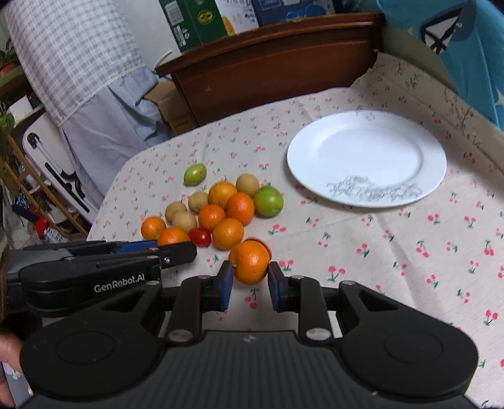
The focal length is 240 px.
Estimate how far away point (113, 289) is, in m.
0.103
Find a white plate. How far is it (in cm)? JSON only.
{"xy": [354, 158], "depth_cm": 26.2}
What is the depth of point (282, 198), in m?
0.237
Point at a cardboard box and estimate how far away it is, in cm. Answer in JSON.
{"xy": [161, 97], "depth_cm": 66.4}
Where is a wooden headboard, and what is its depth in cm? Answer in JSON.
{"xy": [230, 75], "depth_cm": 43.7}
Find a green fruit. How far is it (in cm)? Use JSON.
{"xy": [268, 200], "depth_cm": 23.4}
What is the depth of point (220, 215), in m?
0.244
